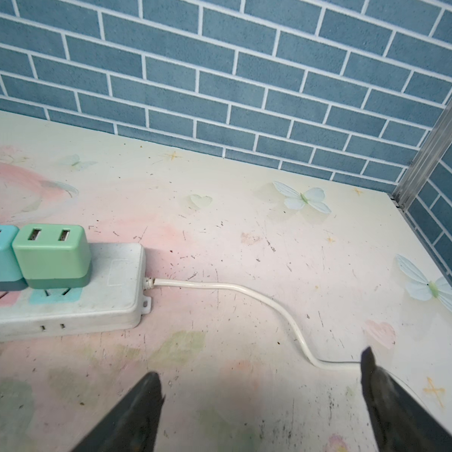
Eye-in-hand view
Does the extended centerline of the gripper come within 2 in of the long white power strip at (x=111, y=298)? True or false?
false

The long white power strip at (x=111, y=298) — how far ahead of the fingertips along the approach axis in inches? Digits only.
4.4

